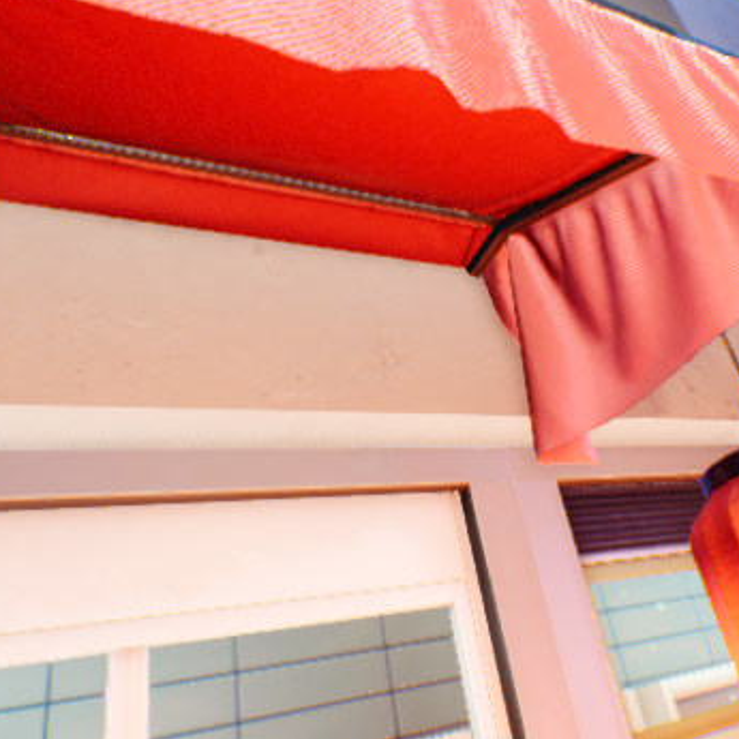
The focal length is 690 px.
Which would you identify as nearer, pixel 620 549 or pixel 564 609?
pixel 564 609

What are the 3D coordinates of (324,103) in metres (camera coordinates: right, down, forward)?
(-0.06, -0.42, 1.09)

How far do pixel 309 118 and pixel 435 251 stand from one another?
837 mm

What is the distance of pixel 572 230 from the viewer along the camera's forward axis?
62.0 inches

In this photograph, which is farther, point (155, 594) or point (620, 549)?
point (620, 549)

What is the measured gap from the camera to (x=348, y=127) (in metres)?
1.16

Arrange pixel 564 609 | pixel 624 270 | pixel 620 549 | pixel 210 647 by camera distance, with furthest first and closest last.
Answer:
1. pixel 210 647
2. pixel 620 549
3. pixel 564 609
4. pixel 624 270

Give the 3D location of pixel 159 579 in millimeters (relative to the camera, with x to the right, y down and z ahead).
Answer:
(-398, 411, 1463)

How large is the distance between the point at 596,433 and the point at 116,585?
128 centimetres

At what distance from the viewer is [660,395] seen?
1992mm

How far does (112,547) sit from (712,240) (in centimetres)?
130

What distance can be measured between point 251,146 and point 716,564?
111 cm

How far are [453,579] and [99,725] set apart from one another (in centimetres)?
191

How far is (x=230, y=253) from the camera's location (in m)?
1.72

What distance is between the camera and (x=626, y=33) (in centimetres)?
90

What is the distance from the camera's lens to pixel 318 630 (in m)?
3.30

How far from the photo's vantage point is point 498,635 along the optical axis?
1.58 metres

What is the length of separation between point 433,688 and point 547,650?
1.96 metres

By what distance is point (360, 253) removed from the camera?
1.87m

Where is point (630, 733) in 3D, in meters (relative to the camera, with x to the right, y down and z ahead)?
(0.64, 0.88, 1.60)

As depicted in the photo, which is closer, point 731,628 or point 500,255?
point 731,628

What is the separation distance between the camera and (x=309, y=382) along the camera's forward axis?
5.25 ft

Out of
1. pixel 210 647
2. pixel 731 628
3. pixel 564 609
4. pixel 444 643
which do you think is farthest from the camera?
pixel 444 643
